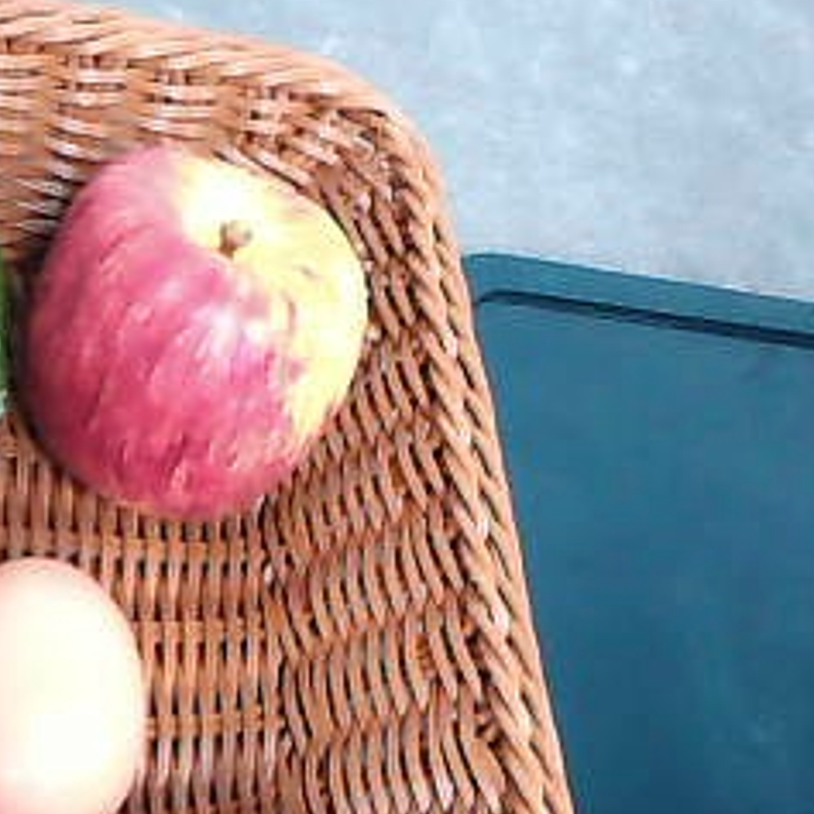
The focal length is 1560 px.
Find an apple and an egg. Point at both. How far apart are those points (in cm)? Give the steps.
Apple: at (197, 328), depth: about 30.5 cm
Egg: at (36, 688), depth: about 29.2 cm
Difference in the image plane: about 7.6 cm
Depth difference = 30.5 - 29.2 = 1.3 cm
Straight-line distance = sqrt(difference in the image plane^2 + depth difference^2) = sqrt(7.6^2 + 1.3^2) = 7.7 cm
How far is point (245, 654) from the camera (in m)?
0.359
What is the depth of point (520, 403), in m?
0.430
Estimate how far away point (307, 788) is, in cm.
34.5
